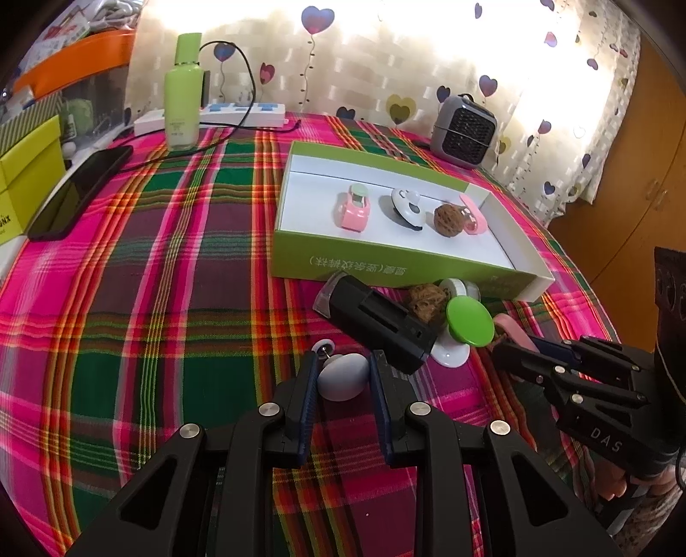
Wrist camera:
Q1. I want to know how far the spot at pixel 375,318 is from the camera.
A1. It's roughly 13.2 centimeters from the lens.

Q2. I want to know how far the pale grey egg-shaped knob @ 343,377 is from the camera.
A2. It's roughly 10.7 centimeters from the lens.

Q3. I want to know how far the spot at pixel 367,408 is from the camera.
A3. It's roughly 12.1 centimeters from the lens.

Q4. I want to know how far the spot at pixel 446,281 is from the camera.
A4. It's roughly 16.3 centimeters from the lens.

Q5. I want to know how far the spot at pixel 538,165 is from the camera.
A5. It's roughly 66.7 centimeters from the lens.

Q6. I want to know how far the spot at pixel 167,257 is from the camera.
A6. It's roughly 14.7 centimeters from the lens.

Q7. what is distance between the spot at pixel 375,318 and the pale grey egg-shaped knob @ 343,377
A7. Looks like 3.8 centimeters.

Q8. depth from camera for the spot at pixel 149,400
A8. 9.4 centimeters or so.

